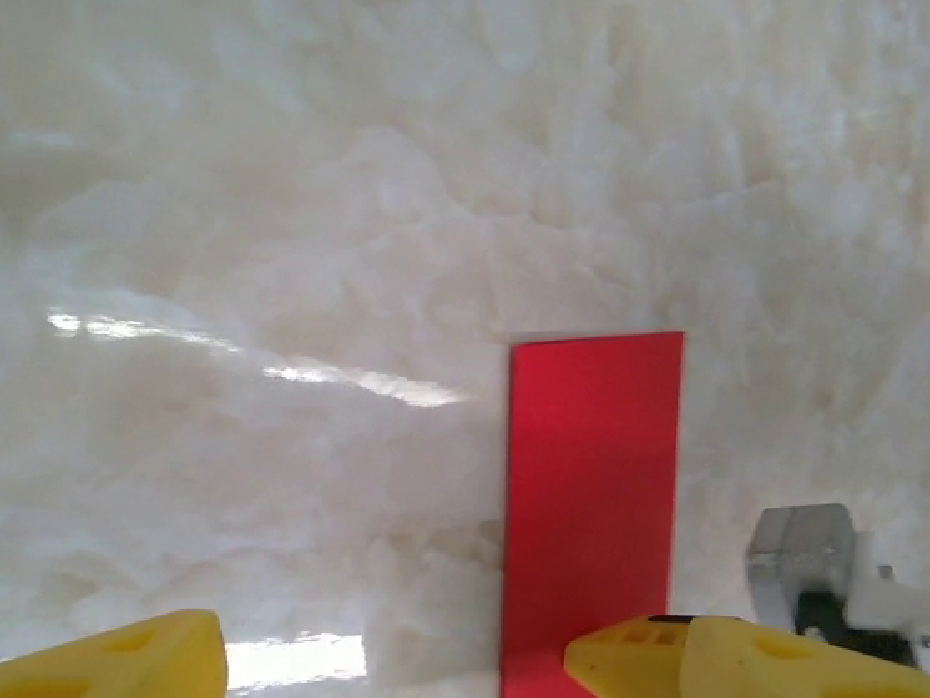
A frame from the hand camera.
What's the lateral misalignment of the red paper sheet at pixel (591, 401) relative to the jaws in inches?
2.1 inches to the right
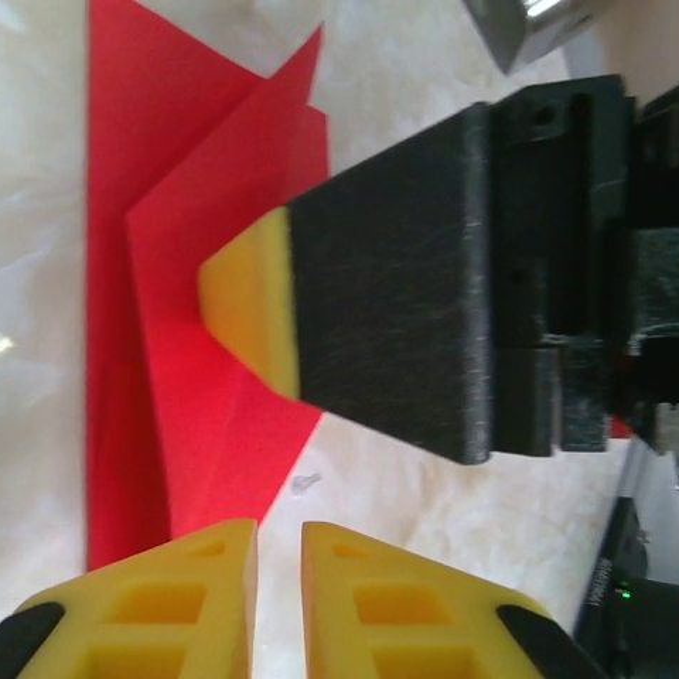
What's the lateral misalignment of the red paper sheet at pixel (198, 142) relative to the jaws in inches?
0.9 inches to the left
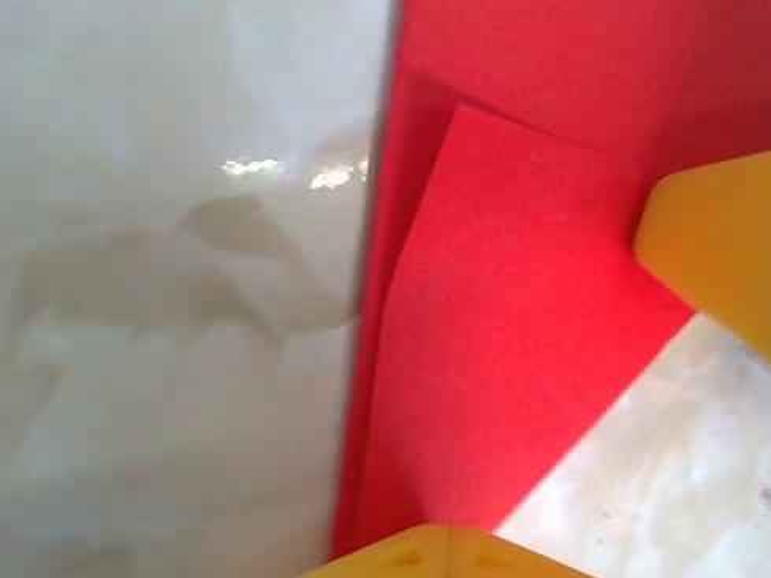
What's the lateral misalignment of the red sheet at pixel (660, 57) relative to the jaws in inches?
1.4 inches to the right
